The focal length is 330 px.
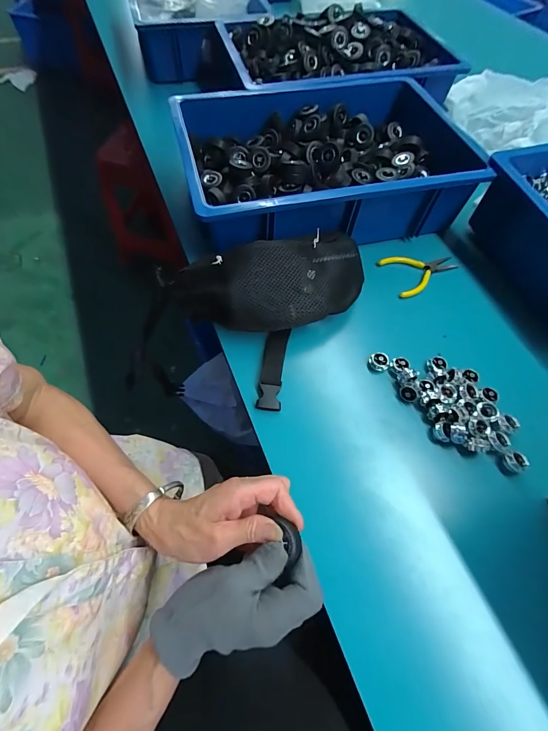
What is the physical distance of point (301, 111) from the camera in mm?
591

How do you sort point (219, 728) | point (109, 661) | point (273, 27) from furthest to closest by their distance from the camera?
point (273, 27)
point (219, 728)
point (109, 661)

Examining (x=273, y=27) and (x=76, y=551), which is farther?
(x=273, y=27)

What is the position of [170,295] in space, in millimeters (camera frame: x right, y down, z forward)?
(-149, -100, 476)

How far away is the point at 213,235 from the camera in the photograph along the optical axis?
52.6 centimetres

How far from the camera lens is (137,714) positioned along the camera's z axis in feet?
0.76

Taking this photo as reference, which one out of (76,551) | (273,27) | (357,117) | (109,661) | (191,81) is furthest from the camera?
(191,81)

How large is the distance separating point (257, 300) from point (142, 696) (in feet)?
1.20

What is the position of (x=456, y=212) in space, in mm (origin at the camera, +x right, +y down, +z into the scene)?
(298, -248, 553)

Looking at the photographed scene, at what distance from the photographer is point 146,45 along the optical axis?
2.493 ft

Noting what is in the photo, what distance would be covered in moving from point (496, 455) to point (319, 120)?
0.58 meters

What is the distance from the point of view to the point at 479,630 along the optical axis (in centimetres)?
32.0

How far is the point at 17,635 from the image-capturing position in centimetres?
17.9

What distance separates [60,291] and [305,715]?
154.2 centimetres

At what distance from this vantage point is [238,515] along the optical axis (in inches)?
11.08

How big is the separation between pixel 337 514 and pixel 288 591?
0.385 feet

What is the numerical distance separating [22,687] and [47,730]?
0.111 feet

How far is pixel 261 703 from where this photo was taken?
12.16 inches

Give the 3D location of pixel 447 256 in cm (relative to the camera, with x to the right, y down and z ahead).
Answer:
(28.5, -17.9, 55.8)

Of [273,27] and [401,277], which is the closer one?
[401,277]

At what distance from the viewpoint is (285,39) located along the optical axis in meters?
0.65

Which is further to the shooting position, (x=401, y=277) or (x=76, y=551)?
(x=401, y=277)

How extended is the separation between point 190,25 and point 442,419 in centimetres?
92.7
